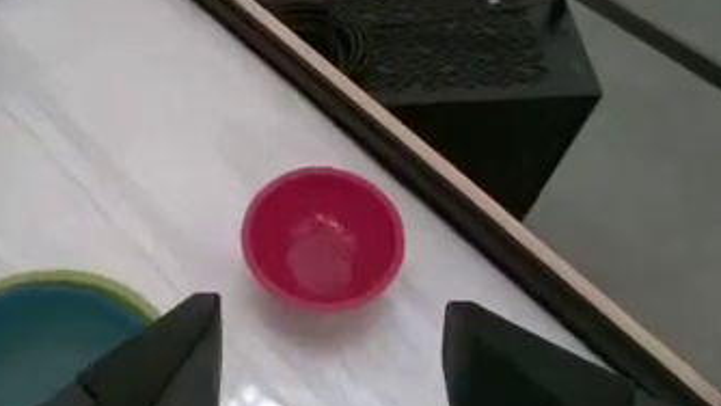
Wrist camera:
Operator: Determine the left-right offset of the teal bowl at x=7, y=346 from the fingertips. Measure in millimetres. Tell me briefly.
Robot: Roughly 184 mm left.
Operator: What vertical offset, in the gripper frame, lies between the teal bowl at x=7, y=346 and the gripper's approach axis, in millimetres? Tell me briefly.
Robot: Estimate: 195 mm down.
Operator: How much approach distance remains between the fingertips and the teal bowl at x=7, y=346, in millimetres? Tell me briefly.
Robot: 306 mm forward.
